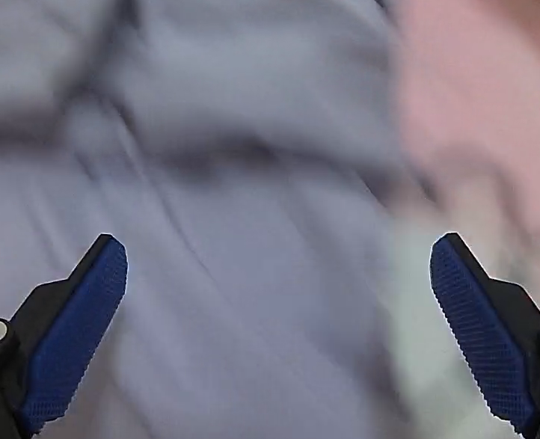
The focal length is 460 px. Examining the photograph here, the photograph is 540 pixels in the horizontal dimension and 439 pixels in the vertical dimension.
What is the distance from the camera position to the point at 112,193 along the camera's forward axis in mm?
173

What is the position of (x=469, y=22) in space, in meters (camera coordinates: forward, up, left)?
(0.243, 0.115, -0.123)

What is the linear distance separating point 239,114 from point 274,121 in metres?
0.015

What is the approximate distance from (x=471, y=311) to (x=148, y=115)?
14.9 cm

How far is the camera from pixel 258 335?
14.0 centimetres

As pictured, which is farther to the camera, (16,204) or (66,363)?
(16,204)

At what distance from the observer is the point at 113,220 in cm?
16.4

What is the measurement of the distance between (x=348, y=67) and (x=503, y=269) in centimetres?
10.8

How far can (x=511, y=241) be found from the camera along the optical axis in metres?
0.179

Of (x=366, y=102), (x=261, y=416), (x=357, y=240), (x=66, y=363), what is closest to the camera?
(x=66, y=363)

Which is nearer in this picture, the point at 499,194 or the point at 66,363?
the point at 66,363

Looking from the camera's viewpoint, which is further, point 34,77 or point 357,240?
point 34,77

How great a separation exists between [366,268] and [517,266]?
72mm

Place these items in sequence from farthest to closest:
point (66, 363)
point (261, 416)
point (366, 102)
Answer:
point (366, 102) > point (261, 416) > point (66, 363)

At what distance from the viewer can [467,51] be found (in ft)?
0.760

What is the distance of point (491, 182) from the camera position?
0.193 meters

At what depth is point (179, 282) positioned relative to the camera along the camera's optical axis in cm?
15.0

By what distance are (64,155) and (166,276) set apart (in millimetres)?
79

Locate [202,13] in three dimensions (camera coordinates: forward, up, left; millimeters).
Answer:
(201, 96, 33)

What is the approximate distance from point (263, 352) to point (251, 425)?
0.077ft

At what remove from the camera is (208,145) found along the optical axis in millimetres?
181

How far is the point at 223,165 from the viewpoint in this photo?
175mm

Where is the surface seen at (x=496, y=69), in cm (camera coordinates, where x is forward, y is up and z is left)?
(22.5, 7.8, -12.7)
